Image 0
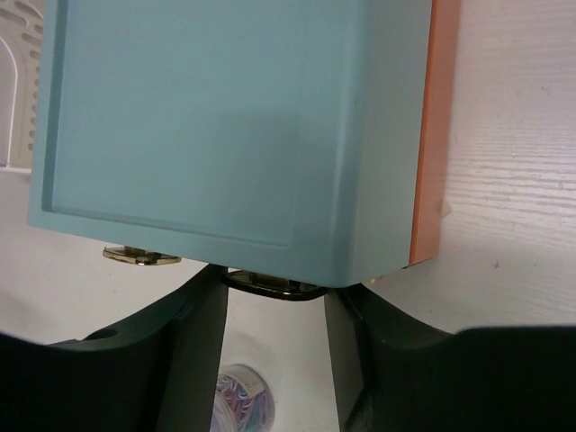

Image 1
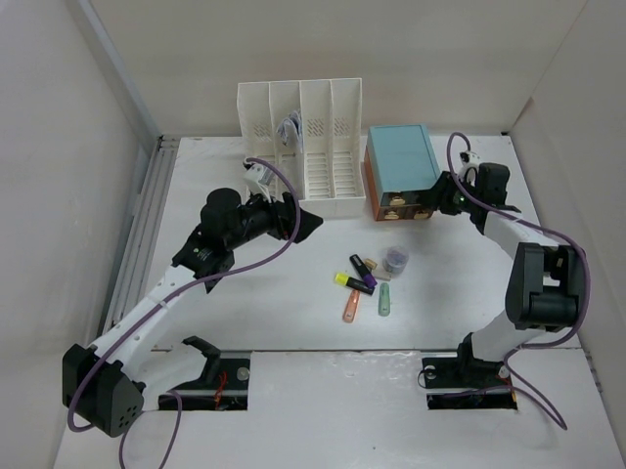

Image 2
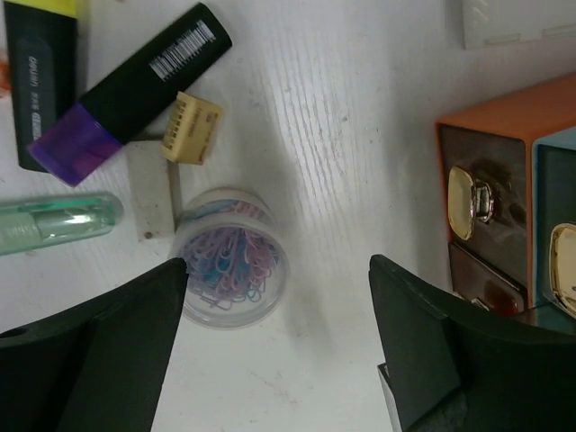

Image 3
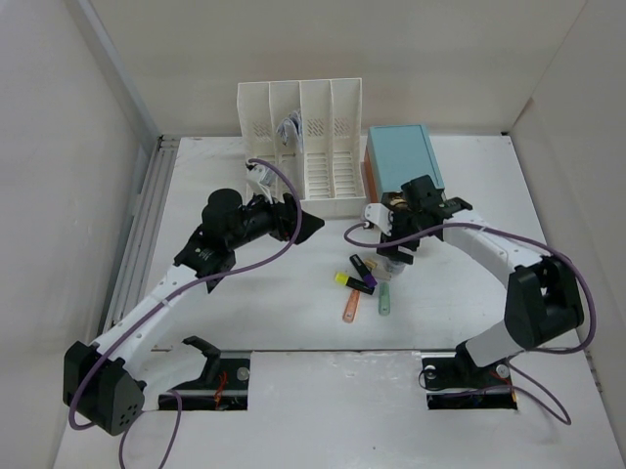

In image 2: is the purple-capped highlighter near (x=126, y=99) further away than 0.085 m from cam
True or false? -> True
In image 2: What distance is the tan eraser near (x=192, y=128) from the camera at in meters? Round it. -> 0.17
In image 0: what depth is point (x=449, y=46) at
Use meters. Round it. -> 0.19
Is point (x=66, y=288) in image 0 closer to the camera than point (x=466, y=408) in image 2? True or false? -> False
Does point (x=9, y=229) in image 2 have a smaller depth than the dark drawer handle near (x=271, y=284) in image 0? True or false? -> False
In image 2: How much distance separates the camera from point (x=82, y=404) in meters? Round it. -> 0.08
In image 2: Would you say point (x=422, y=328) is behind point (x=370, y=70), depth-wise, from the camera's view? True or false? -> False
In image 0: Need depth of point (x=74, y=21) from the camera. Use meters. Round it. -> 0.16
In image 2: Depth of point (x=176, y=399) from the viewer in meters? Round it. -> 0.26
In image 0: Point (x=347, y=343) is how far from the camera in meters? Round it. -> 0.09
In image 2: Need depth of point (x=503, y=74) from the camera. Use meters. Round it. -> 0.21
